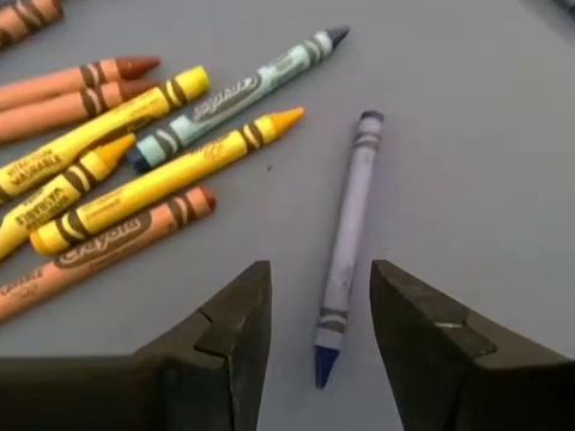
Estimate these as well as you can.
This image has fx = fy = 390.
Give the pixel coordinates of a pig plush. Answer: No pig plush in view, so I can't say.
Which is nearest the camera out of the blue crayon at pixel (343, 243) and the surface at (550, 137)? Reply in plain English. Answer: I'd say the blue crayon at pixel (343, 243).
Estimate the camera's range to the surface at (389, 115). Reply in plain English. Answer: 14.2 centimeters.
